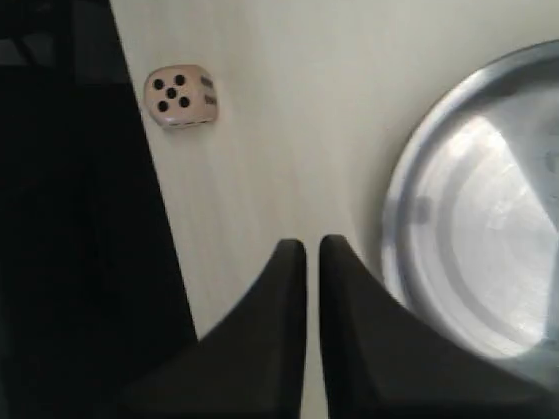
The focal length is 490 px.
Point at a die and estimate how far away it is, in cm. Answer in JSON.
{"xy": [180, 98], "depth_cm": 25.0}
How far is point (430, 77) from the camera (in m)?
0.261
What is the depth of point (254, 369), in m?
0.063
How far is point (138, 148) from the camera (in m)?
0.443
